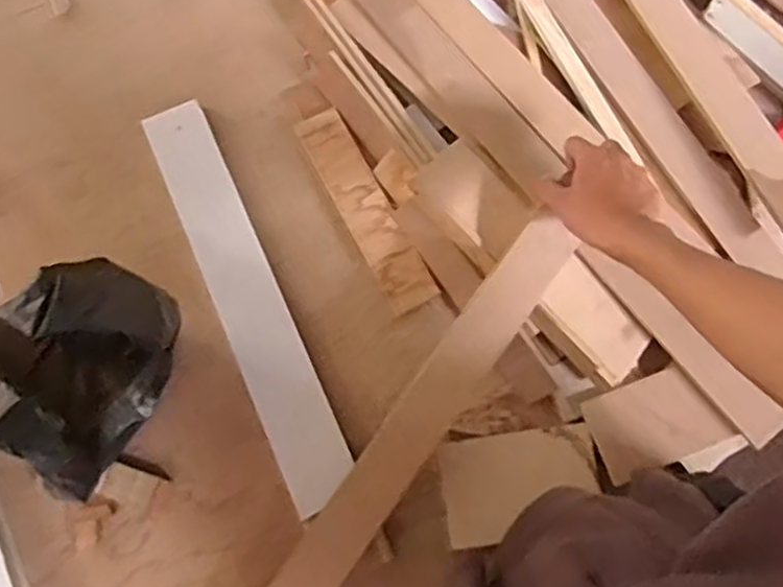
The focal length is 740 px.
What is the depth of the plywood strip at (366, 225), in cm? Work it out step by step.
Edges: (311, 115), (422, 307)
Real size ~ 23.3 cm
Size in the image = sqrt((422 - 311)**2 + (307 - 115)**2) = 222 px
Distance from the camera = focal length * real size / size in the image = 740 * 23.3 / 222 = 77.7 cm
